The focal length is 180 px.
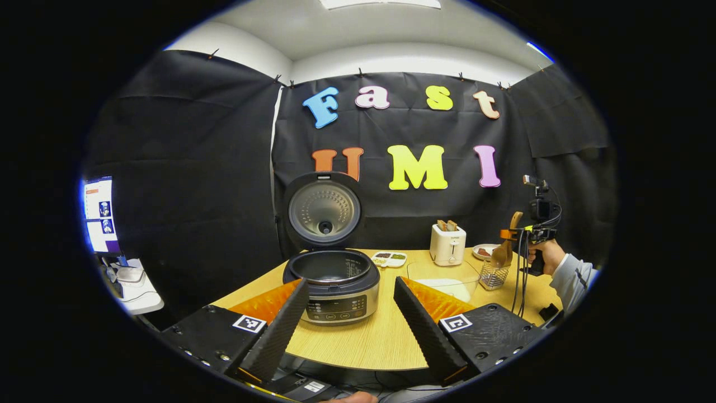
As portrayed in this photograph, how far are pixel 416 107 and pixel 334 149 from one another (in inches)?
23.60

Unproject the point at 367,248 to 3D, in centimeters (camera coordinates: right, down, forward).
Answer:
(5.6, 30.0, 97.4)

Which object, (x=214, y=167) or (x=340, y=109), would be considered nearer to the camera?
(x=214, y=167)

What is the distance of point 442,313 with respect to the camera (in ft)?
0.255

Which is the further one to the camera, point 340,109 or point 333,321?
point 340,109

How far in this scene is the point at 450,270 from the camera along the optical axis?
561mm

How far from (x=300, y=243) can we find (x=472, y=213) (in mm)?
912

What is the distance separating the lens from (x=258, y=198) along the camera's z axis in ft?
3.098

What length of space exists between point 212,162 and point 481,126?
158.6 cm

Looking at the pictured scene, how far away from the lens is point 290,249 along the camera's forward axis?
1.061 meters

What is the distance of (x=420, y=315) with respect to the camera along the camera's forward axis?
8.1 cm

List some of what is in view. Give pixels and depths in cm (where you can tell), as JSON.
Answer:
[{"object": "sleeve", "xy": [573, 277]}, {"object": "wire chopstick holder", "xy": [493, 275]}, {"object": "rice cooker", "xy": [341, 291], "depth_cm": 29.6}, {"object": "wooden spoon", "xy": [505, 246]}]

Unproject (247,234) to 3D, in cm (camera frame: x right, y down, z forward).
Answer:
(-62.8, 21.4, 86.8)

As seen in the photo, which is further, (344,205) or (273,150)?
(273,150)

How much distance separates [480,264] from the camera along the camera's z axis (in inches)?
21.53

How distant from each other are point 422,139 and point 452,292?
34.95 inches

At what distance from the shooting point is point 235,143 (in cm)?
77.7

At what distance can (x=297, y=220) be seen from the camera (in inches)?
18.37
